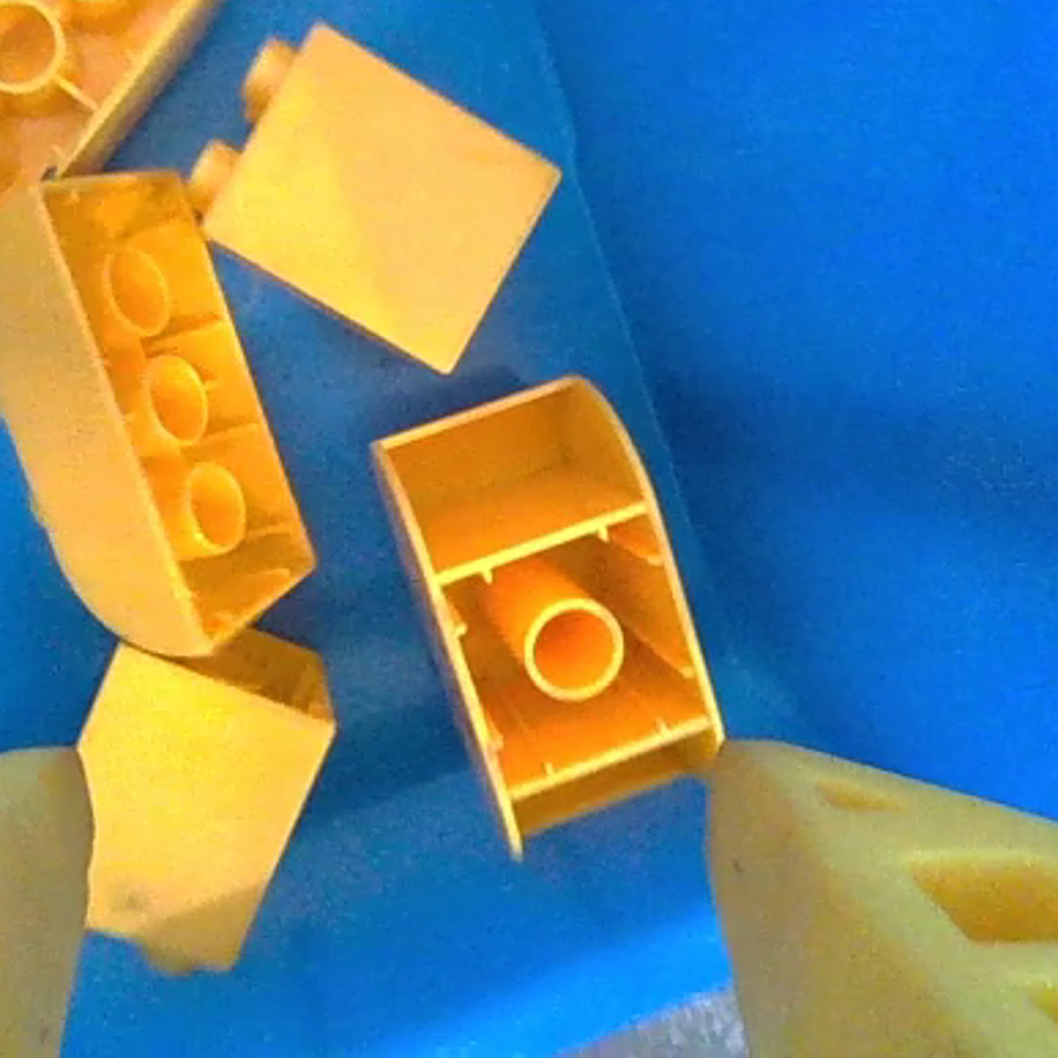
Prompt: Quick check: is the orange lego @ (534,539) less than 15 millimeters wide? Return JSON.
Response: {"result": false}

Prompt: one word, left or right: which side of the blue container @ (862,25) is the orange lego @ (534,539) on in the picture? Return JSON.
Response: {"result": "left"}

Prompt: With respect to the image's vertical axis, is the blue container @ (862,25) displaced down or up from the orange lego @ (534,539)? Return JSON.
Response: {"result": "up"}

